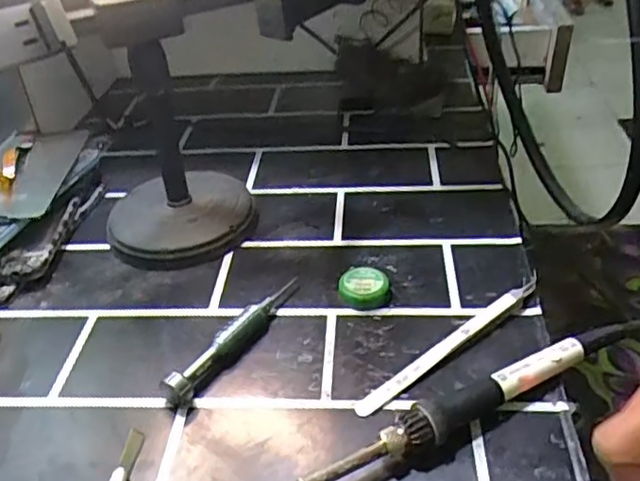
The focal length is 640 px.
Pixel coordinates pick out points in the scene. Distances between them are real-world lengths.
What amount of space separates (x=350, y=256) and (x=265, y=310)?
0.274ft

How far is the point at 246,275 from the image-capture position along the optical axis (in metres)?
0.433

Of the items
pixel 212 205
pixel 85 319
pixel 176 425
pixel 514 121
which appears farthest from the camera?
pixel 514 121

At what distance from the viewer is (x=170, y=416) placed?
0.338 metres

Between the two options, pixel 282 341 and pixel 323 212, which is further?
pixel 323 212

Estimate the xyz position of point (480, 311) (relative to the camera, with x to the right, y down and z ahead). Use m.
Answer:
(0.095, 0.042, 0.380)

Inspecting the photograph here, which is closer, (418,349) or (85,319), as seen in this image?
(418,349)

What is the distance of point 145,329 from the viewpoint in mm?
394

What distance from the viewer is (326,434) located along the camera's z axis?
322 mm

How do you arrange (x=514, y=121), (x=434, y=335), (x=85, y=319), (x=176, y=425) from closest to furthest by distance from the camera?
1. (x=176, y=425)
2. (x=434, y=335)
3. (x=85, y=319)
4. (x=514, y=121)

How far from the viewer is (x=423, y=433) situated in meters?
0.297

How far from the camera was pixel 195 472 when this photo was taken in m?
0.308

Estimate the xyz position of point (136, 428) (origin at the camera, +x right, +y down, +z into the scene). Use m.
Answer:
(-0.093, 0.096, 0.327)

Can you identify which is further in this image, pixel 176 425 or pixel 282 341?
pixel 282 341

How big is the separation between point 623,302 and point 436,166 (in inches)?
44.77

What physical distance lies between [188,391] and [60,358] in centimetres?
9.4

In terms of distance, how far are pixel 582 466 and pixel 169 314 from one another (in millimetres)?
245

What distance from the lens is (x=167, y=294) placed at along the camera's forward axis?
417mm

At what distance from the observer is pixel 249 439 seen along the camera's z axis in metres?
0.320

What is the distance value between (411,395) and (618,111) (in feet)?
6.852

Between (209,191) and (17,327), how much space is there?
0.522 ft

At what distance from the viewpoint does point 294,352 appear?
1.210ft

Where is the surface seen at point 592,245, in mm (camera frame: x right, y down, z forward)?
(678, 12, 1592)
